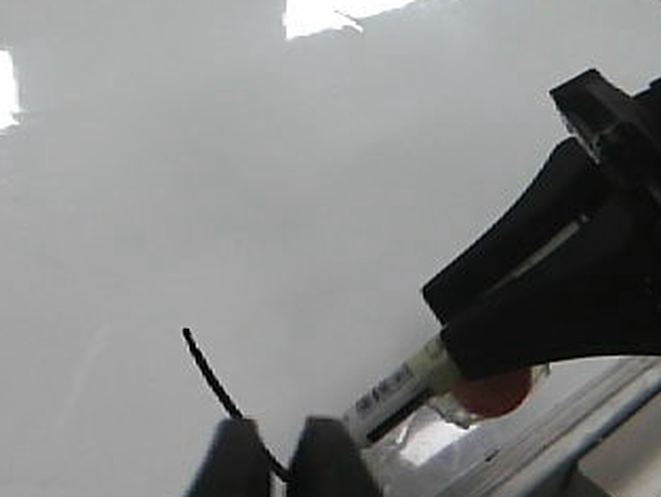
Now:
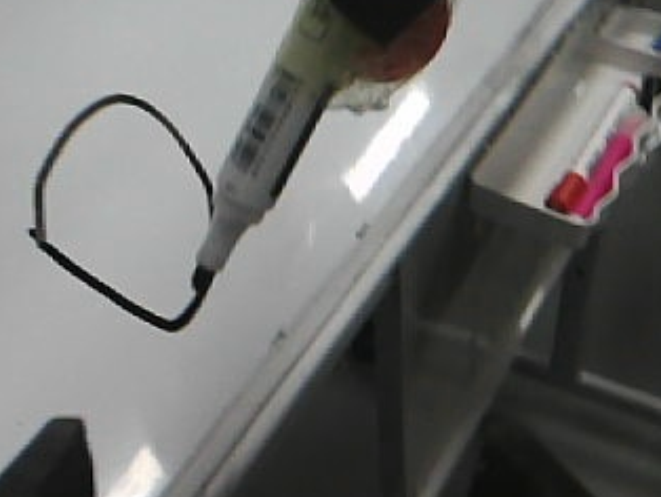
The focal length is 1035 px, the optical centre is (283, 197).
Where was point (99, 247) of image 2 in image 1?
[240, 374]
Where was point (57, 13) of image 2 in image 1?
[262, 150]
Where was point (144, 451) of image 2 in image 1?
out of view
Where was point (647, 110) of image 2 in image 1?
out of view
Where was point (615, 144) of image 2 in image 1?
out of view
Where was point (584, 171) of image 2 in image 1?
out of view
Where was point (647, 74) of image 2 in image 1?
out of view
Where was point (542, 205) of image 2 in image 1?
out of view
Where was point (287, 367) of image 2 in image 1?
out of view
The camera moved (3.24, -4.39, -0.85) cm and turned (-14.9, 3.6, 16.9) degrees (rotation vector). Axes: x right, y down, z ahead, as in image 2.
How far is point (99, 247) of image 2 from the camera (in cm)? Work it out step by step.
In image 1: (240, 374)
Lens distortion: small
Without the rotation = (240, 374) rotated by (14.9, -3.6, -16.9) degrees = (190, 121)
Parallax in y = 121 - 247 = -126 px
Pixels from centre = 121 - 197 = -76 px
Depth = (focal length * move down - pixels from centre * move ahead) / parallax = (1035 * (-4.39) - (-76) * (-0.85)) / (-126) = (-4543.65 - 64.6) / (-126) = -4608.25 / (-126) = 36.6 cm
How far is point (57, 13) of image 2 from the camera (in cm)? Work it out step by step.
In image 1: (262, 150)
Lens distortion: small
Without the rotation = (262, 150) rotated by (14.9, -3.6, -16.9) degrees = (141, -107)
Parallax in y = -107 - 13 = -120 px
Pixels from centre = -107 - 197 = -304 px
Depth = (focal length * move down - pixels from centre * move ahead) / parallax = (1035 * (-4.39) - (-304) * (-0.85)) / (-120) = (-4543.65 - 258.4) / (-120) = -4802.05 / (-120) = 40.0 cm
